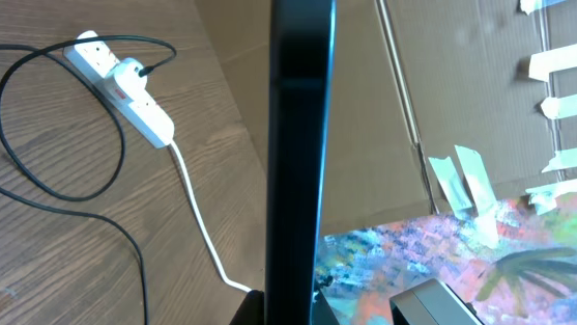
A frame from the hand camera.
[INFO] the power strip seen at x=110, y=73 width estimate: 2.3 inches
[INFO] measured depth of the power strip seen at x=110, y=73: 19.1 inches
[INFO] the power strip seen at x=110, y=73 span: 7.4 inches
